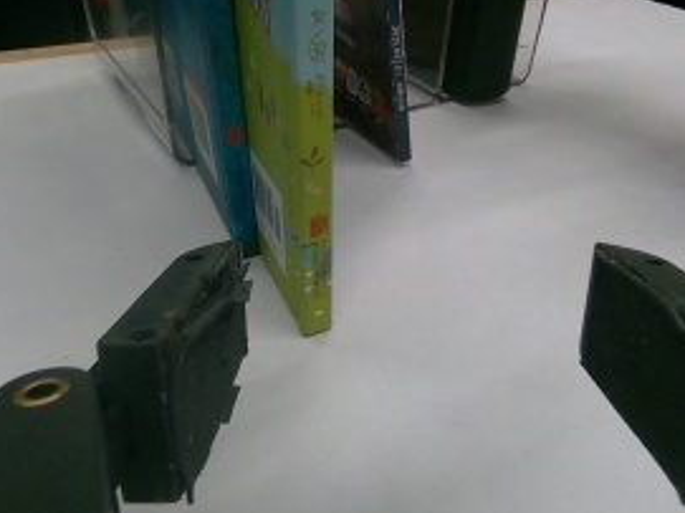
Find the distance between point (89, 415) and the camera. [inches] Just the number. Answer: 2.5
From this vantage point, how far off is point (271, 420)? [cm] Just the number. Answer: 18.4
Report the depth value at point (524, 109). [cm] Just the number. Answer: 40.6
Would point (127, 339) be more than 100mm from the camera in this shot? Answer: no
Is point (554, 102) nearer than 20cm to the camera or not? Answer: no
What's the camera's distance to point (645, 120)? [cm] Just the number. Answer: 39.8
